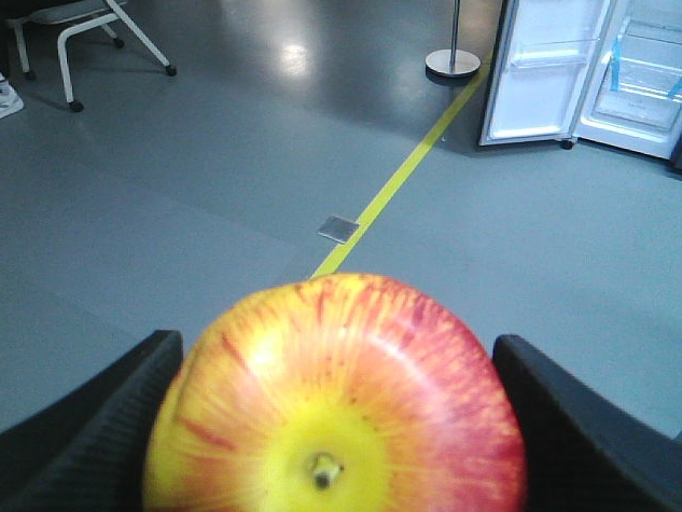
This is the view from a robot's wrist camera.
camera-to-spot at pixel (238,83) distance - 265 cm.
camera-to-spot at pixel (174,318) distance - 161 cm.
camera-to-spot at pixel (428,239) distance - 182 cm.
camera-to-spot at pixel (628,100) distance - 206 cm.
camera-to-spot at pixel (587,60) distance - 188 cm.
